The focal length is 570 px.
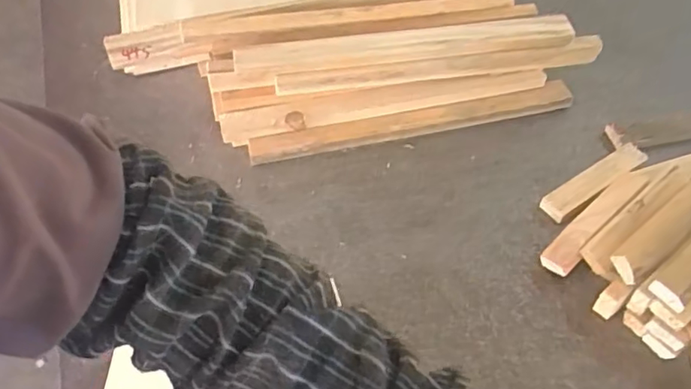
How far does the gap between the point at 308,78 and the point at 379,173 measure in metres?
0.149

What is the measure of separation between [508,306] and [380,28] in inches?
15.34

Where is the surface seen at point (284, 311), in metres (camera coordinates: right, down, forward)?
(-0.030, 0.056, 0.277)

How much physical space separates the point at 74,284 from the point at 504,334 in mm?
457

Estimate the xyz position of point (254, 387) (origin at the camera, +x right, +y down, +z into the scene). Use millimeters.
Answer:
(-45, 96, 285)

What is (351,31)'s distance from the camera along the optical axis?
0.745 m

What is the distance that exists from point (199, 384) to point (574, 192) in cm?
54.2

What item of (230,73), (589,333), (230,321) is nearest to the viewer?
(230,321)

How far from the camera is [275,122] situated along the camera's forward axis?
2.404ft

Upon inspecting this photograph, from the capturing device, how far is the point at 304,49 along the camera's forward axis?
2.328 feet

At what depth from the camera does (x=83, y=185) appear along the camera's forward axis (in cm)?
26.3

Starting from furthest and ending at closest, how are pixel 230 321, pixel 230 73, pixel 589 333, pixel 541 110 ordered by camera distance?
pixel 541 110, pixel 230 73, pixel 589 333, pixel 230 321

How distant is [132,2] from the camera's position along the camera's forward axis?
96.5 centimetres

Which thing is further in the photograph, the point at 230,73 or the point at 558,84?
the point at 558,84

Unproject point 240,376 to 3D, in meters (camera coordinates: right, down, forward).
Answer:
(-0.052, 0.090, 0.282)

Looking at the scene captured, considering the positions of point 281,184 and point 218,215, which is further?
point 281,184

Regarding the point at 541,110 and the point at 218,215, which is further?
the point at 541,110

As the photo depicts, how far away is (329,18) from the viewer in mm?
733

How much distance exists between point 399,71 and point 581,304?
35.3 centimetres

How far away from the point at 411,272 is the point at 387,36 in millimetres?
301

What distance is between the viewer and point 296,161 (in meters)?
0.743

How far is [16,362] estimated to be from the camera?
1.429m

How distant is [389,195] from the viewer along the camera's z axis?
710 mm
